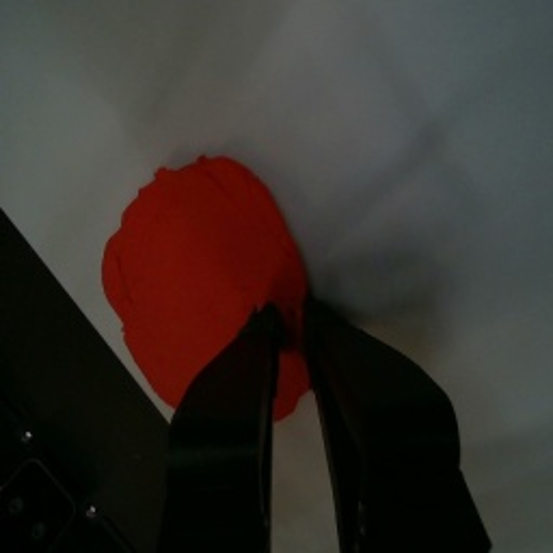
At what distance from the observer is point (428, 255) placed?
0.353 feet

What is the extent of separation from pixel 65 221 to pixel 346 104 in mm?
116

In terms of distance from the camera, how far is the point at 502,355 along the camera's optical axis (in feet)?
0.365

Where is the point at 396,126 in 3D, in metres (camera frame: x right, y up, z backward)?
(0.035, 0.033, -0.099)

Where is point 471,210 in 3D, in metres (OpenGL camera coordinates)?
(0.058, 0.015, -0.100)

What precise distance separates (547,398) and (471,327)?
0.031 m

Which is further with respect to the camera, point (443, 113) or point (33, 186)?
point (33, 186)

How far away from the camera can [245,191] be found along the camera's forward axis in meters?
0.111

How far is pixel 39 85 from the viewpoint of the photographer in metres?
0.123

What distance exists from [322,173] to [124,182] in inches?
2.92

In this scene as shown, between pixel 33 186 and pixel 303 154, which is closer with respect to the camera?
pixel 303 154

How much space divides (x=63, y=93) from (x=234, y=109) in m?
0.065

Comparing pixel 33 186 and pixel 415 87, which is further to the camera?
pixel 33 186

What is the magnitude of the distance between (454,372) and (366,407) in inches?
2.38

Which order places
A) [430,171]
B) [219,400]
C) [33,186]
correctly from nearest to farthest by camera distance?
1. [219,400]
2. [430,171]
3. [33,186]

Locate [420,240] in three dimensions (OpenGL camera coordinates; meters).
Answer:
(0.045, 0.009, -0.107)

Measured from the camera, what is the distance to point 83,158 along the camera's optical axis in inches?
5.02

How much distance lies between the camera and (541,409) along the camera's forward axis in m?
0.113

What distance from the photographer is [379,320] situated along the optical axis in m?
0.118

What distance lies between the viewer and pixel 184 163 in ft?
0.387

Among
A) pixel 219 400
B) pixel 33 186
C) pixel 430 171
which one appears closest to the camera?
pixel 219 400

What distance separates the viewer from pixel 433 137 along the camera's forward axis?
0.097 m
